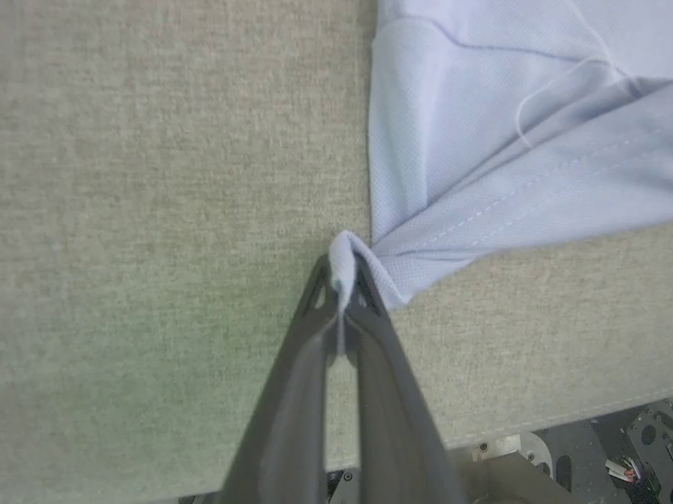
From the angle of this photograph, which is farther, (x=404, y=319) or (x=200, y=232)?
(x=404, y=319)

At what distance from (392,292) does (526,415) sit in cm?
8.6

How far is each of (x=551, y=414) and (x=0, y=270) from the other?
8.05 inches

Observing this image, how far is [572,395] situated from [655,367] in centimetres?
4.4

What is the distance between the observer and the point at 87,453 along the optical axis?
0.363ft

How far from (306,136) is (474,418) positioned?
0.125 metres

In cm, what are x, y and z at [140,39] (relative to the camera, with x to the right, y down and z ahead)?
(-5.4, -5.9, 8.9)

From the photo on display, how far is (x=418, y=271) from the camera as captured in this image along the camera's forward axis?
0.378ft

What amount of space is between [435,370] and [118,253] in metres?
0.115

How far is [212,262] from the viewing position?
0.105m

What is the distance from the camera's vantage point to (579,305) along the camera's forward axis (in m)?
0.135

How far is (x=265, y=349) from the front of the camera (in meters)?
0.114

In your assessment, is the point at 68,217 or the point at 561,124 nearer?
the point at 68,217

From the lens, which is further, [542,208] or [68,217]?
[542,208]

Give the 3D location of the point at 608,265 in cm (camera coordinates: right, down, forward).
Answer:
(10.6, 0.5, 13.4)

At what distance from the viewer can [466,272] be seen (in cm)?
12.3

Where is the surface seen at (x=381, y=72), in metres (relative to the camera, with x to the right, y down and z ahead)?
(0.014, -0.054, 0.101)

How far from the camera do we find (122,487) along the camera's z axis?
0.115 metres

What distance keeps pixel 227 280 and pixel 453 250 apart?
0.075m

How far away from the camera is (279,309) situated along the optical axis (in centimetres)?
11.2

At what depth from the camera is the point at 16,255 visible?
94 millimetres
